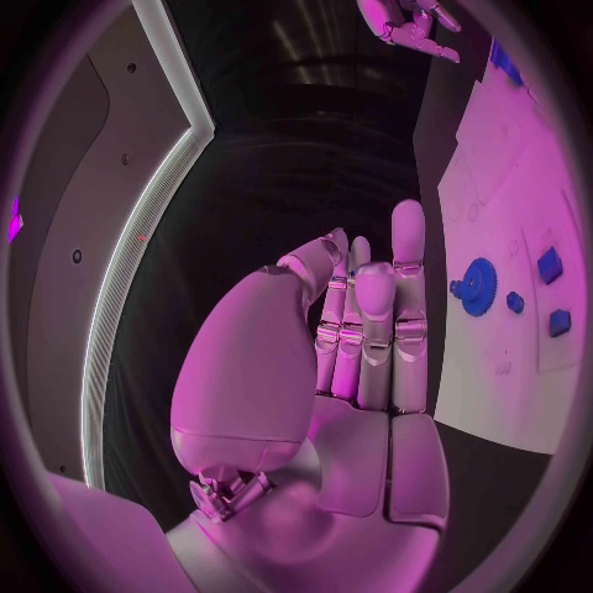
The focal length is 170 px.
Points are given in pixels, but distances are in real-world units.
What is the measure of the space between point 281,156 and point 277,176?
0.138 m

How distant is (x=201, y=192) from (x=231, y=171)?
0.741 feet

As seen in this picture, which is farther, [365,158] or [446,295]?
[365,158]

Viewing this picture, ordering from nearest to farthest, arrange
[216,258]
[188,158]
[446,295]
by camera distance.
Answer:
[446,295] < [216,258] < [188,158]

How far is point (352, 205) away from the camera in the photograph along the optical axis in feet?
2.201

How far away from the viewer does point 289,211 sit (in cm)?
72.1

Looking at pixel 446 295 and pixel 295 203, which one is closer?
pixel 446 295

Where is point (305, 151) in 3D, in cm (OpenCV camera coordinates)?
(3.9, -65.2, 80.0)

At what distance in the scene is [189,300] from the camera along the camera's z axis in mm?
732

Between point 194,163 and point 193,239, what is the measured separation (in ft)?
2.200

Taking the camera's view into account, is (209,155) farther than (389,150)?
Yes

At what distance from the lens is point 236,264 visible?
0.714m

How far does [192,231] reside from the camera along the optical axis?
2.737ft

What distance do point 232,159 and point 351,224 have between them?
849 millimetres

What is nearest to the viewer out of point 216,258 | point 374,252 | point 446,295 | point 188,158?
point 446,295

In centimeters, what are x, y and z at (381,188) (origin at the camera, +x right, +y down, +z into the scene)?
(38.7, -41.0, 66.8)

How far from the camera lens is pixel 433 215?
0.311 meters

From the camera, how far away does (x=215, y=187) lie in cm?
87.9

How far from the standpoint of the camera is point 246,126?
99.1cm

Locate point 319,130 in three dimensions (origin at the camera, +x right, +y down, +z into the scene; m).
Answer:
(0.126, -0.819, 0.828)

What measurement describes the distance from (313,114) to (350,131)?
0.296 metres

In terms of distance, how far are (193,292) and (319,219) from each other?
661 millimetres

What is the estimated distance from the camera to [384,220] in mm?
629
